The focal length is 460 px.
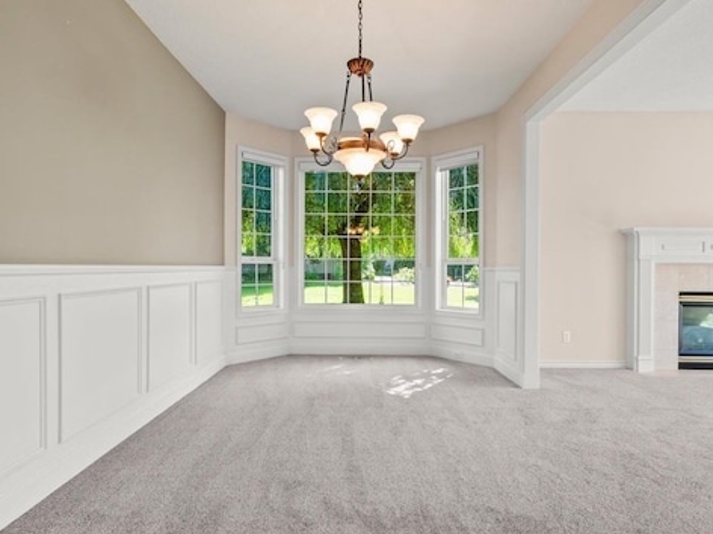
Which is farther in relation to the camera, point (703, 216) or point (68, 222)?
point (703, 216)

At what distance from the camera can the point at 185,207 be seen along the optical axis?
13.4 feet

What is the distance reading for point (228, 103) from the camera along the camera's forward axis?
15.8 feet

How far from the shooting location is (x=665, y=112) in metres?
5.00

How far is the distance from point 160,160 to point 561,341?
439 centimetres

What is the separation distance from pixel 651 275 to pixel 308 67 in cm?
411

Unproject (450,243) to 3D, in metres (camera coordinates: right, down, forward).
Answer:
(1.16, -0.29, 5.63)

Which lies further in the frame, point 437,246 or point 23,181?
point 437,246

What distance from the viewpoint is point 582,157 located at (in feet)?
16.7

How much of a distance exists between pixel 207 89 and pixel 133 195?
178cm

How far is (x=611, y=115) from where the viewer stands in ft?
16.6

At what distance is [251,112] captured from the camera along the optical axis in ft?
16.7

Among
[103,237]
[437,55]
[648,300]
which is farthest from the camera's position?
[648,300]

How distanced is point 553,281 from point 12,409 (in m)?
4.80

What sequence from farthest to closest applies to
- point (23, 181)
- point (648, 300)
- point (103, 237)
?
point (648, 300), point (103, 237), point (23, 181)

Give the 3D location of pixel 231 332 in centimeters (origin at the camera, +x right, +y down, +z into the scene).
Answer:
(-139, 74, 516)

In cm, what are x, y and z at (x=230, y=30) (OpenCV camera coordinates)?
(-90, -169, 331)

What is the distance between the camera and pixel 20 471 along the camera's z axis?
2041 mm

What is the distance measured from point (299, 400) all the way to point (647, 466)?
7.87 feet

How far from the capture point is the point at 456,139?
5.46 metres

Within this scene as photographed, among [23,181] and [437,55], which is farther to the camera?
[437,55]

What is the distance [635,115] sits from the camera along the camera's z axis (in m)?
5.04

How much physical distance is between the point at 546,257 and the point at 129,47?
4.34 metres
